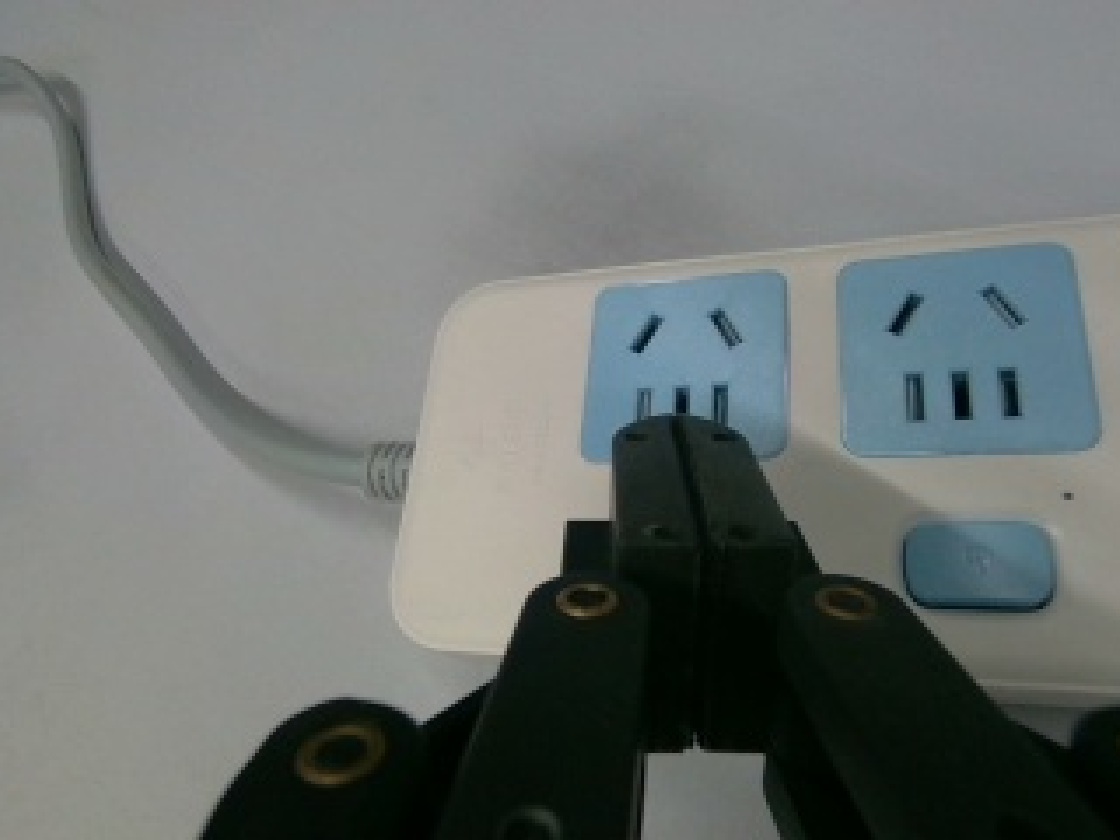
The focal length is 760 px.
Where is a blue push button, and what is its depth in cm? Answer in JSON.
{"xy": [978, 565], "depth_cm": 10.1}
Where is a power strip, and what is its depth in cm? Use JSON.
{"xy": [1030, 400], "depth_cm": 10.7}
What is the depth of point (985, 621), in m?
0.099
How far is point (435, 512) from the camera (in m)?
0.132
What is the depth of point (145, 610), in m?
0.183
